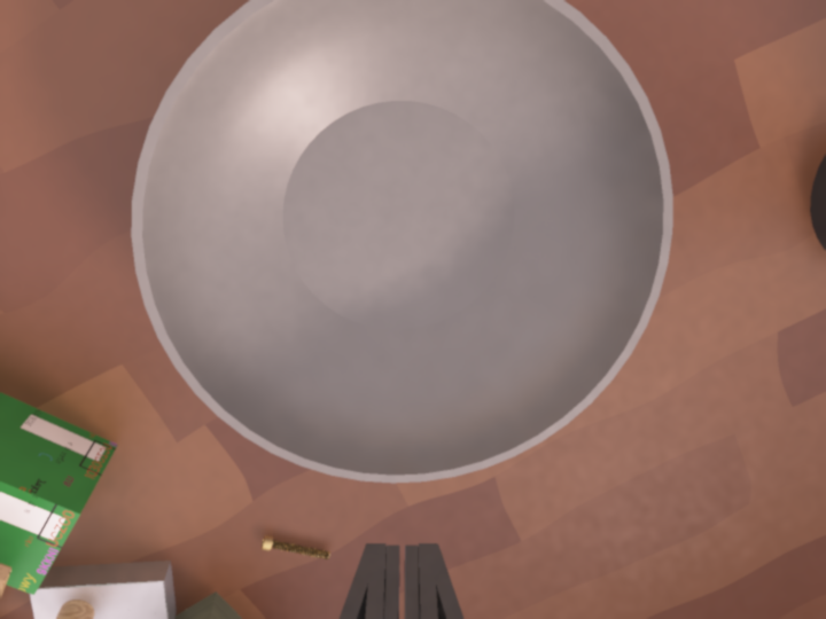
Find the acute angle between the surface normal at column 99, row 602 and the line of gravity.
1°

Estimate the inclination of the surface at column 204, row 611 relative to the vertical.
0°

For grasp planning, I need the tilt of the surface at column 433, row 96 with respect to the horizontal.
26°

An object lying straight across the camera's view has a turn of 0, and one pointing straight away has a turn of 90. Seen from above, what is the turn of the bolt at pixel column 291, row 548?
19°

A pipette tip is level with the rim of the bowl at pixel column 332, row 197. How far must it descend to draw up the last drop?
2.2 inches

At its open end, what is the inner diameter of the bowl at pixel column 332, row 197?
8.4 inches

